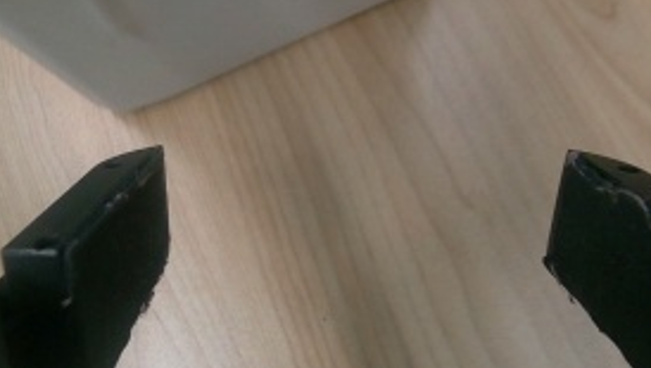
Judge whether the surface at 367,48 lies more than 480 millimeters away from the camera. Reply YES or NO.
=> NO
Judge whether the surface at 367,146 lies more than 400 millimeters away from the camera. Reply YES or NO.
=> NO
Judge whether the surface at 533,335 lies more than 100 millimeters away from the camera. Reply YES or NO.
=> YES
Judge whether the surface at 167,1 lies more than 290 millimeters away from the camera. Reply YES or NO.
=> NO
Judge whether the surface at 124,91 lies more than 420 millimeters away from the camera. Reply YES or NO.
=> NO
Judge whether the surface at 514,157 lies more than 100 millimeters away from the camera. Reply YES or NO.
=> YES
